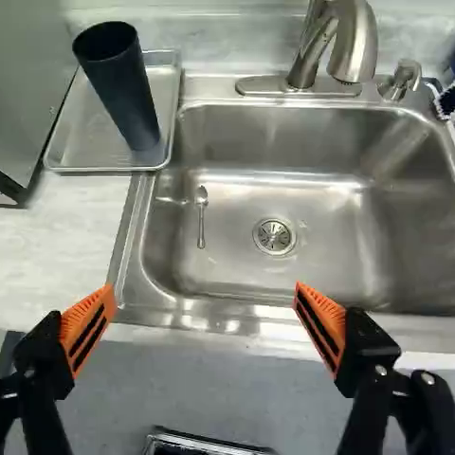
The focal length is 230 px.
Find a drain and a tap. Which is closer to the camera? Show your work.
Drain: at (274, 237), depth ≈ 57.9 cm
Tap: at (348, 19), depth ≈ 23.5 cm
Comparison: 23.5 < 57.9
Closer to the camera: tap
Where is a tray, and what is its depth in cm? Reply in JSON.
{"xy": [86, 142], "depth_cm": 44.7}
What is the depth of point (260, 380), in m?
0.95
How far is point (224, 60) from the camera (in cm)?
51.5
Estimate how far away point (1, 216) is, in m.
0.42
